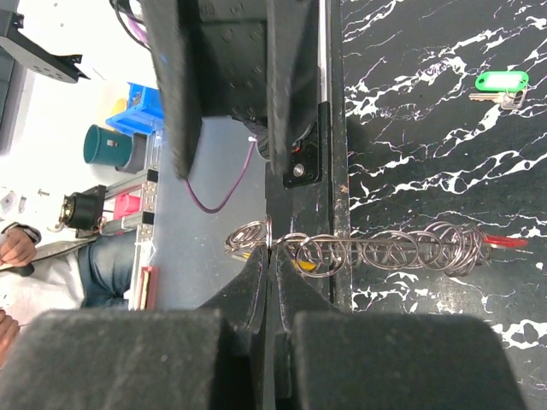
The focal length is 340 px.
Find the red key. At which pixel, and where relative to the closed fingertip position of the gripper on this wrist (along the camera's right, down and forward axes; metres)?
(507, 241), offset (0.226, 0.012, 0.170)

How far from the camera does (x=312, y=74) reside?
17.9 centimetres

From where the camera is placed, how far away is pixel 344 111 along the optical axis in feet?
1.62

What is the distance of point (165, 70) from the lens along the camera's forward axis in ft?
0.45

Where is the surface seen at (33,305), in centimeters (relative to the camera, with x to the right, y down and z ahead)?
(-65.6, 26.5, 90.5)

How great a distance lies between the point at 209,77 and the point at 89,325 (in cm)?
17.2

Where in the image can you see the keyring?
(502, 82)

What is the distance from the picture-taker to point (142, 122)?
2.734 feet

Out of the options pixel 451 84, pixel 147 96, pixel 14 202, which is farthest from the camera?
pixel 14 202

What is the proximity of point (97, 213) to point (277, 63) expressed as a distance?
3.305ft

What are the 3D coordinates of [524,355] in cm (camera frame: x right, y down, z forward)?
(22.8, 13.4, 30.1)

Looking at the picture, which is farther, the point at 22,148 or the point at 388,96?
the point at 22,148

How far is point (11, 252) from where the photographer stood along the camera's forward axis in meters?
0.78

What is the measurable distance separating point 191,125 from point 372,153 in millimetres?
347

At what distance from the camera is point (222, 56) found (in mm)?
176

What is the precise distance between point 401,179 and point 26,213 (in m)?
0.96

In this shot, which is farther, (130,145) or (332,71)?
(130,145)

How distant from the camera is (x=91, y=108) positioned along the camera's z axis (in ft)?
7.16

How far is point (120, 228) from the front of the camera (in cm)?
90.4
